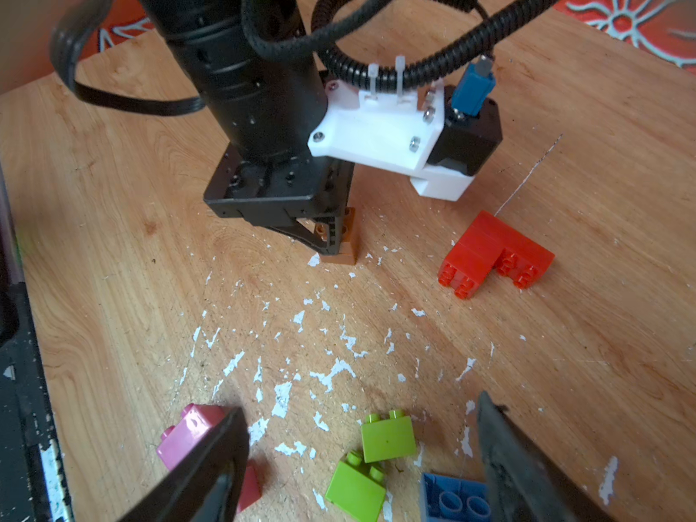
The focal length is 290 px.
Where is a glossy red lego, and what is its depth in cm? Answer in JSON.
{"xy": [491, 245], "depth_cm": 23.2}
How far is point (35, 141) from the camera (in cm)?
36.4
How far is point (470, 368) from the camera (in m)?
0.22
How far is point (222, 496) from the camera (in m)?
0.08
